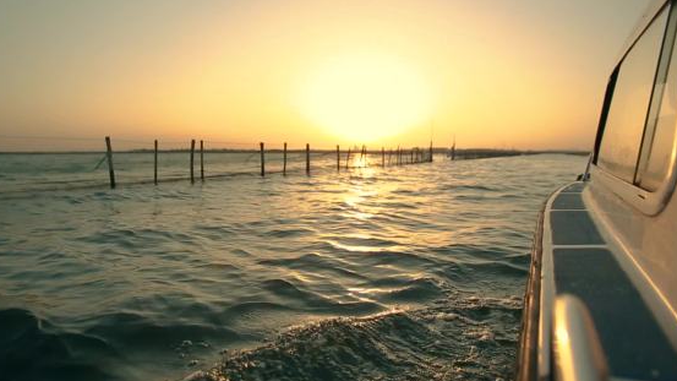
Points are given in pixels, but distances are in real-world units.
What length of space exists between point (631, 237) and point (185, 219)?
813 cm

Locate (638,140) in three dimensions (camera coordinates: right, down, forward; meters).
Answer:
(1.73, -0.30, 2.65)

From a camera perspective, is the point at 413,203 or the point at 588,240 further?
the point at 413,203

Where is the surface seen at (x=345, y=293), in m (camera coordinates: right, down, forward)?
(0.06, 1.04, 4.48)

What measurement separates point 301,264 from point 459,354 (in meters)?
2.74

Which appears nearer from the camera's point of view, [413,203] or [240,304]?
[240,304]

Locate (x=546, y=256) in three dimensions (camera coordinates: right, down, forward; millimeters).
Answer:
(1230, 389, 2700)

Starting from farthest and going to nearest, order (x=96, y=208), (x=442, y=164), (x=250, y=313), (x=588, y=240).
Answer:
(x=442, y=164), (x=96, y=208), (x=250, y=313), (x=588, y=240)

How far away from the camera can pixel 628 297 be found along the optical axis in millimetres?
1849

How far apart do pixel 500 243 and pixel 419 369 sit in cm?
450

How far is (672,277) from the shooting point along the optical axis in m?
1.66

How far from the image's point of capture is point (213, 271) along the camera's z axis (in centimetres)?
519

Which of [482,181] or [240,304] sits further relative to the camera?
[482,181]

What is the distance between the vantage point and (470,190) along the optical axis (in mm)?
16060

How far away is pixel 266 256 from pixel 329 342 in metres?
2.85

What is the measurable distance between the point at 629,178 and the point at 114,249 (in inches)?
244

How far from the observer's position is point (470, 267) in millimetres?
5580

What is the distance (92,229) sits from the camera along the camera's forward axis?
25.4 feet

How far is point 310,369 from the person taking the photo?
2.88 m

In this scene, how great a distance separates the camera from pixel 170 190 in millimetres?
15873

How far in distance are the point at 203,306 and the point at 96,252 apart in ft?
9.72

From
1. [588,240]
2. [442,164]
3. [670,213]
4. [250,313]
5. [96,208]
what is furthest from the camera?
[442,164]

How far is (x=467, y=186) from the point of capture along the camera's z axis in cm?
1771
